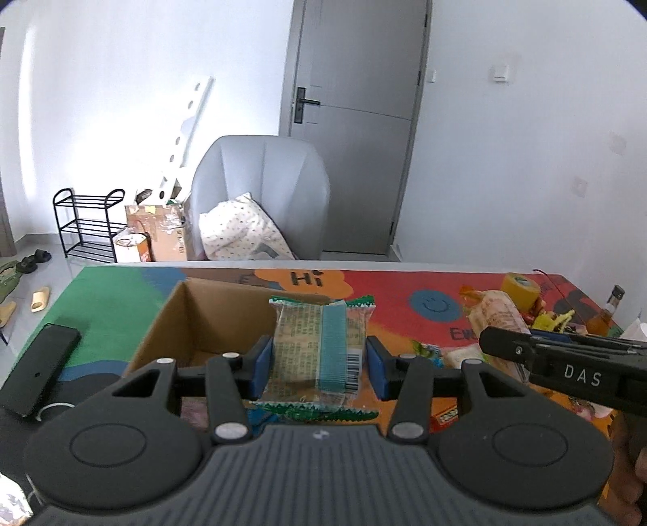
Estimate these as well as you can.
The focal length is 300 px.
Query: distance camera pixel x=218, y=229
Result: Pixel x=218, y=229 sits about 88.4 centimetres away.
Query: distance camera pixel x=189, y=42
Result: Pixel x=189, y=42 sits about 130.4 centimetres away.
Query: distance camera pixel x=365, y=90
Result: Pixel x=365, y=90 sits about 161.7 centimetres away.
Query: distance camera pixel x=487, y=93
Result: Pixel x=487, y=93 sits about 100.8 centimetres away.
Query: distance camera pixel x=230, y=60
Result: Pixel x=230, y=60 sits about 142.0 centimetres away.
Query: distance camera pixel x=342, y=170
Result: Pixel x=342, y=170 sits about 187.7 centimetres away.
